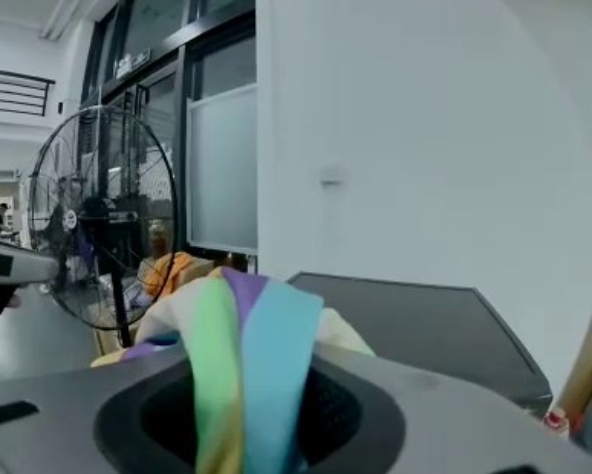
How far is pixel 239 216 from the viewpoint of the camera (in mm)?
1601

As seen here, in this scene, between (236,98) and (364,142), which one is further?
(236,98)

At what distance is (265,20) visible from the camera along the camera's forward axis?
0.972 meters

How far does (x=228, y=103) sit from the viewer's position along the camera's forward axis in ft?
4.913

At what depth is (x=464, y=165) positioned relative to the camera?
810 millimetres

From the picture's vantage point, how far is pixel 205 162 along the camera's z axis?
1652 mm

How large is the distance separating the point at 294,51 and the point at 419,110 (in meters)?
0.668

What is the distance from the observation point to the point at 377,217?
965 millimetres

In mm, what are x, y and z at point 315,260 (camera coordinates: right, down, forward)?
(95, 111, 1090)

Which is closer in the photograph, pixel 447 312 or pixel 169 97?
pixel 447 312

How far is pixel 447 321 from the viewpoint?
0.458 meters

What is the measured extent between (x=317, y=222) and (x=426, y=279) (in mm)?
526

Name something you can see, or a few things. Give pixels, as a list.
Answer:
- striped cloth (243, 412)

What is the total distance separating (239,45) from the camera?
1456 mm

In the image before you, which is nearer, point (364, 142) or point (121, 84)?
point (364, 142)

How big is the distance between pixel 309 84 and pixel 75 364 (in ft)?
7.255

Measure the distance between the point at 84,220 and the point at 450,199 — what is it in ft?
4.391

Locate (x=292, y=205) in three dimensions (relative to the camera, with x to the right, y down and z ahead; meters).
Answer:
(-0.013, -0.150, 1.096)
